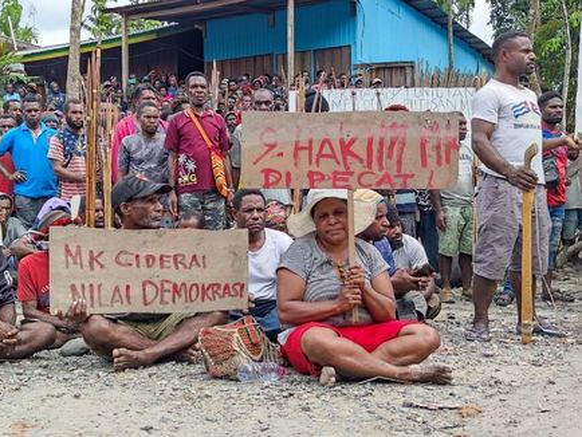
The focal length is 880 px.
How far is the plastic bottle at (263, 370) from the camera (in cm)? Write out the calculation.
Edge pixels: (236, 372), (284, 372)
True size ≈ 26.1 cm
Size in the image = 284 - 236 = 48 px
Distance from the camera = focal length × true size / size in the image = 880 × 26.1 / 48 = 478.5 cm
